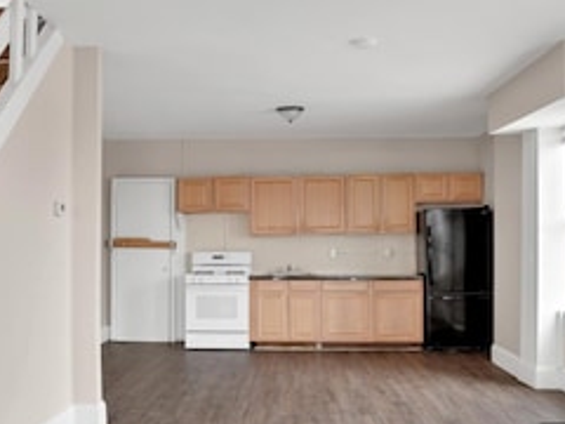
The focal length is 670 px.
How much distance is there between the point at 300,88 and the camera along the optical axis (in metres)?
5.89

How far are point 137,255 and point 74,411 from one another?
4.45 metres

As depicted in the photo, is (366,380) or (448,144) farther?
(448,144)

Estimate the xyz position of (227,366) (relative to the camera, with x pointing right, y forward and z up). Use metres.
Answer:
(-0.59, 6.93, -1.64)

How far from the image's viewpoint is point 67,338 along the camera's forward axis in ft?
14.0

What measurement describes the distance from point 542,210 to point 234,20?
3.28 m

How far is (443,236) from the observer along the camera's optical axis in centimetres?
805

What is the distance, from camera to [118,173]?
878cm

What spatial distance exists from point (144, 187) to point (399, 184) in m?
3.24

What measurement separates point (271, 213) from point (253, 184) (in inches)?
16.8

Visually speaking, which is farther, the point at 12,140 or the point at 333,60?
the point at 333,60

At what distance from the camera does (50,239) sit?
407 cm

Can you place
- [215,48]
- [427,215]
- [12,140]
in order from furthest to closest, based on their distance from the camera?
[427,215], [215,48], [12,140]

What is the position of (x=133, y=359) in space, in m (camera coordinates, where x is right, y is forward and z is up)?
(-1.68, 7.31, -1.65)

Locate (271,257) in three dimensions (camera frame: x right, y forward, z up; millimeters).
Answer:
(-150, 8685, -615)

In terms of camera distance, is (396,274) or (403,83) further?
(396,274)

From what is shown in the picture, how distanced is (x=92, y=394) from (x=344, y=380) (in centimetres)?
266

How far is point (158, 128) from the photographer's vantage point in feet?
26.2

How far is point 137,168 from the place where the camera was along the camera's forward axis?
28.8ft

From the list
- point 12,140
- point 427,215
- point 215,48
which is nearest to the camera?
point 12,140

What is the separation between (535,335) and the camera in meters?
5.84

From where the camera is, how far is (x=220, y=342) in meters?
8.11

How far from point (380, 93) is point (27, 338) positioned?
12.5 ft
